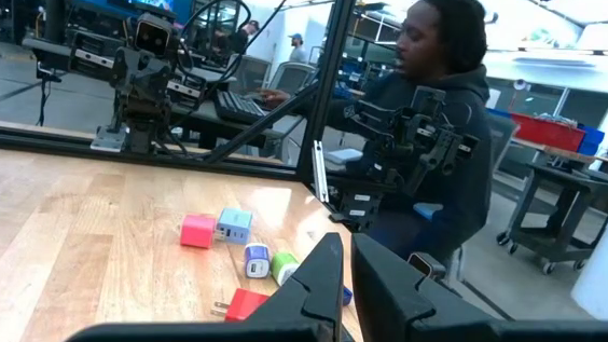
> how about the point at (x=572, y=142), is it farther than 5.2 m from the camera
no
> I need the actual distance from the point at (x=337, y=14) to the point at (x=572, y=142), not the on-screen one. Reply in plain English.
Estimated: 2.736 m.
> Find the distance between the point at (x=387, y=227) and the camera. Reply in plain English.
Close to 0.946 m.
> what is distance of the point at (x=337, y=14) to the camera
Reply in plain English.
Roughly 0.729 m from the viewpoint.
